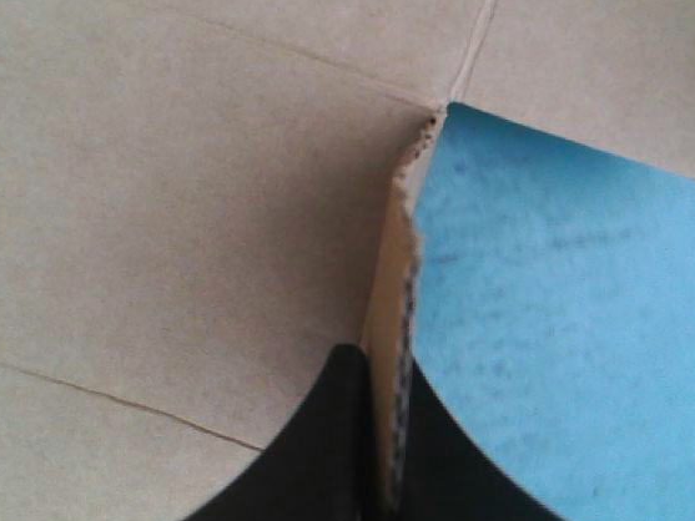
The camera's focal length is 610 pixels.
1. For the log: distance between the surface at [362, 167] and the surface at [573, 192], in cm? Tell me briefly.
The distance of the surface at [362, 167] from the surface at [573, 192] is about 6.6 cm.
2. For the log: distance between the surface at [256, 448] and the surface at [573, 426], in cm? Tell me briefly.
The distance of the surface at [256, 448] from the surface at [573, 426] is about 10.1 cm.
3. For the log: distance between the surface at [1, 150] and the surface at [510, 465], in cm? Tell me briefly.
The distance of the surface at [1, 150] from the surface at [510, 465] is about 17.8 cm.
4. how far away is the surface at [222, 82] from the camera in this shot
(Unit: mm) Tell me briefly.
The estimated depth of the surface at [222, 82] from the camera is 172 mm.
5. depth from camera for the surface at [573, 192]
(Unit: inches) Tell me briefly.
The surface at [573, 192] is at a depth of 7.4 in.
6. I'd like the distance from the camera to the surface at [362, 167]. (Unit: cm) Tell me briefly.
The camera is separated from the surface at [362, 167] by 17.8 cm.
